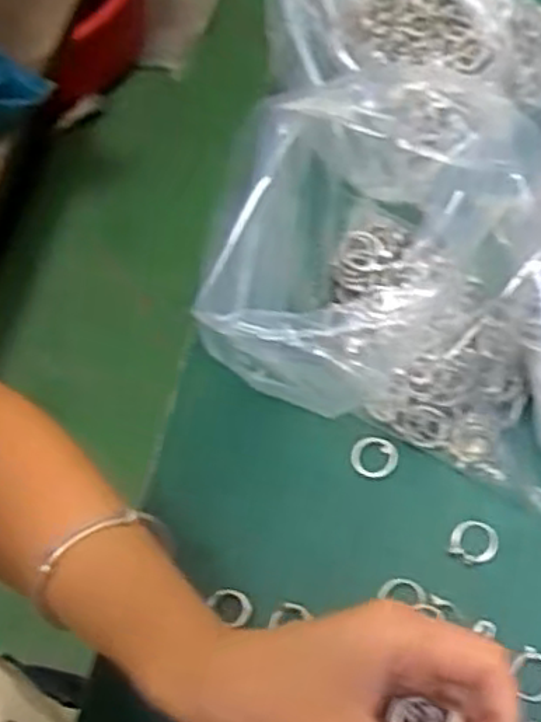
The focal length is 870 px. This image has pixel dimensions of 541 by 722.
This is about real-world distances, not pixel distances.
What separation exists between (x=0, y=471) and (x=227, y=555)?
0.383 feet

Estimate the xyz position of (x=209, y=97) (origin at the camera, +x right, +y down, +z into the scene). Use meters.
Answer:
(-0.094, -0.438, 1.604)

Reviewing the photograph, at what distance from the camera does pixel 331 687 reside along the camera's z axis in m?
0.27

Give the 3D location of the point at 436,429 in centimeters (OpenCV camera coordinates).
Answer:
(8.9, 3.7, 45.7)

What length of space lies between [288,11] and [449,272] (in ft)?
0.56

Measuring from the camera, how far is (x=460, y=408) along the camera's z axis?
456 millimetres

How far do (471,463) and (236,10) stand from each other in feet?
4.78

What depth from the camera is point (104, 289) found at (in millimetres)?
1489

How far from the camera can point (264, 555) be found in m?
0.45

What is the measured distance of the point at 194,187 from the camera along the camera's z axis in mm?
1518

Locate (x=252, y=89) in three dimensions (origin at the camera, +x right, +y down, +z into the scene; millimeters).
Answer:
(-21, -460, 1621)

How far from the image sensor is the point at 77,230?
1.51 m

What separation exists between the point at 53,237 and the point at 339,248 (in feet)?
3.55

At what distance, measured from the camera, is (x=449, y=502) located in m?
0.44

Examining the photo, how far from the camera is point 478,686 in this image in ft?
0.88

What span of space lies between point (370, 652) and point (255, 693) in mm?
41

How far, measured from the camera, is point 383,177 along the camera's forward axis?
1.623ft
